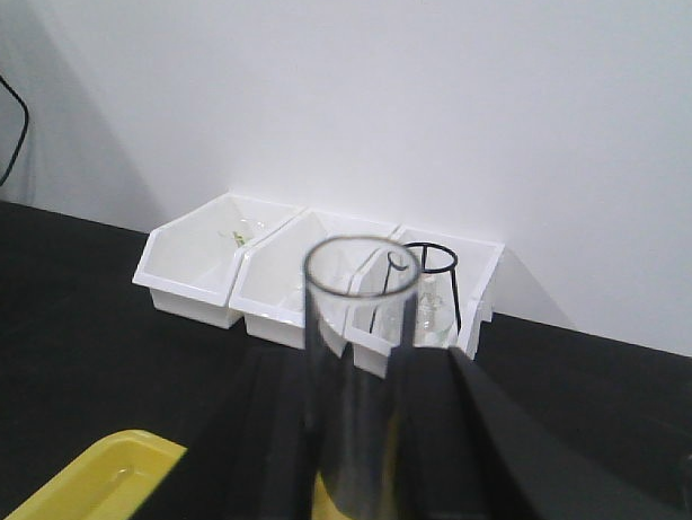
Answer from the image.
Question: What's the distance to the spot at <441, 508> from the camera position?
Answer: The depth is 0.075 meters.

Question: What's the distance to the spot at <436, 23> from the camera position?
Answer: The depth is 0.717 meters.

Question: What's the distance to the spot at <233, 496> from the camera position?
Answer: The depth is 0.076 meters.

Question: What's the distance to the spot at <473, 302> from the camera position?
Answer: The depth is 0.654 meters.

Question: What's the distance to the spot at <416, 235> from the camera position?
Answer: The depth is 0.838 meters.

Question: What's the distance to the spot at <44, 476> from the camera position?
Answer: The depth is 0.562 meters.

